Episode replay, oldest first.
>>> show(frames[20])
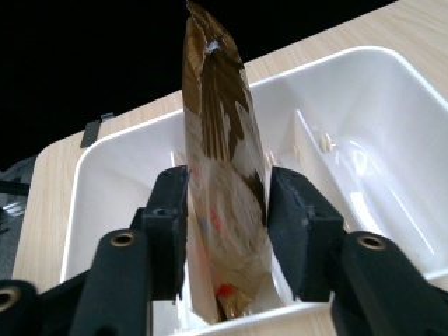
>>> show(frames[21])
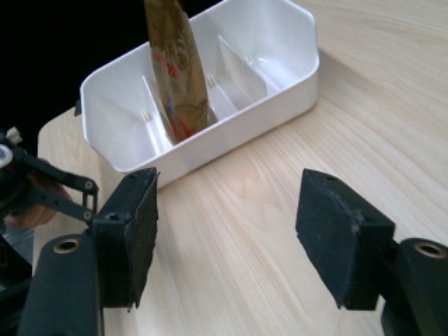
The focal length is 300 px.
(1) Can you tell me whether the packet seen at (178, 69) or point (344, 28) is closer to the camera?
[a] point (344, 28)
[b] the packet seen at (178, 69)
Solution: b
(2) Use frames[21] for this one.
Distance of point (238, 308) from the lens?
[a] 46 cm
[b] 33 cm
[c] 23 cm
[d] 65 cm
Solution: c
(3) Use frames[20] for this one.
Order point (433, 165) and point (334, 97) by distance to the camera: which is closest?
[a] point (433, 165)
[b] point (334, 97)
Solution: a
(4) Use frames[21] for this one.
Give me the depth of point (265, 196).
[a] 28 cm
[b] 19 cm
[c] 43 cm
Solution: a
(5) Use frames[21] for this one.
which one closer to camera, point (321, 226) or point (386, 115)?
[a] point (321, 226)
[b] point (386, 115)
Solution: a
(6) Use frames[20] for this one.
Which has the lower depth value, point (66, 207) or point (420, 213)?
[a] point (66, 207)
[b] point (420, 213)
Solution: b
